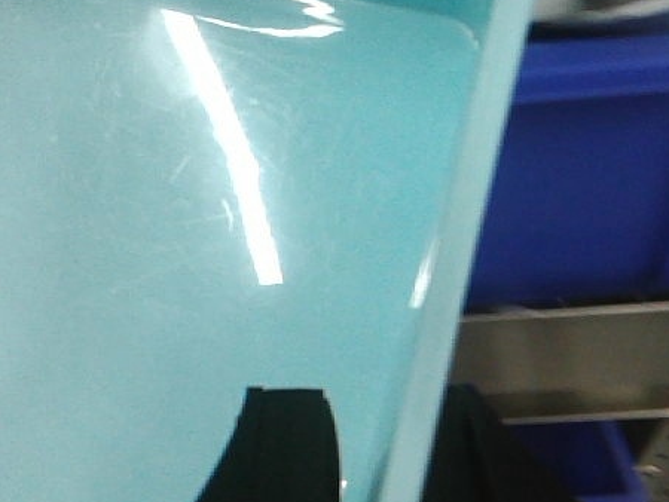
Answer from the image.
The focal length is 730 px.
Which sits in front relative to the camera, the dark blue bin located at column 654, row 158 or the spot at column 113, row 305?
spot at column 113, row 305

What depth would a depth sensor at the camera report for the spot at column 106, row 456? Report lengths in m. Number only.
0.180

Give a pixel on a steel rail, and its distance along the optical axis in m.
column 638, row 345, 0.438m

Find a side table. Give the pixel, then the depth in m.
no side table in view

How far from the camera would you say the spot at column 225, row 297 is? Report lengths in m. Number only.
0.187

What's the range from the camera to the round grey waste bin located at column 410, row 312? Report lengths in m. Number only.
not visible

